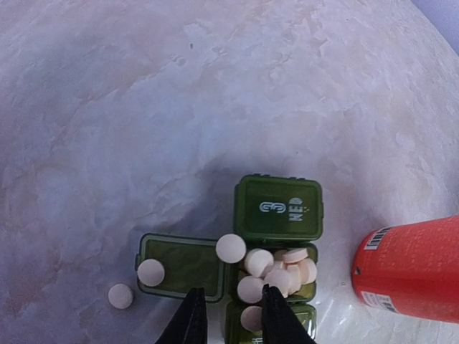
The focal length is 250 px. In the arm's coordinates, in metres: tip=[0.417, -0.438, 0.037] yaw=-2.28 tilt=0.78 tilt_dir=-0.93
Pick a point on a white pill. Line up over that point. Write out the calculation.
White pill: at (230, 247)
Spot straight below the gripper: (230, 295)
Offset right in the picture ≈ -0.001 m
Offset up in the picture ≈ 0.021 m
Picture right, in the arm's axes = (cos(yaw), sin(yaw)) = (cos(-2.28), sin(-2.28)) = (-0.651, -0.759)
Picture up, in the arm's axes = (-sin(yaw), cos(yaw)) = (0.759, -0.651)
Move = offset right × picture right + offset up × picture up = -0.001 × (-0.651, -0.759) + 0.021 × (0.759, -0.651) = (0.017, -0.013) m
Target = tip + move = (0.417, -0.438) + (0.017, -0.013) = (0.434, -0.451) m
Length of the move = √(0.017² + (-0.013)²) = 0.021 m
Lined up before moving (within 0.02 m)? 0.021 ≥ 0.02, so no
